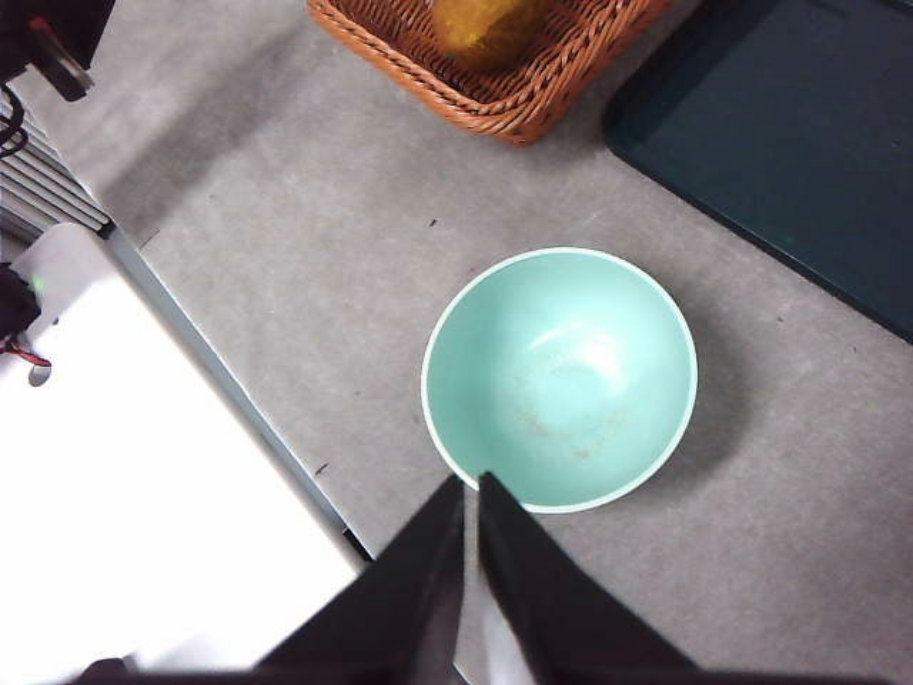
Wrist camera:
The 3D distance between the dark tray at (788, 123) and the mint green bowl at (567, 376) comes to 17.7 cm.
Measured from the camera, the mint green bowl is 32.9 cm away.
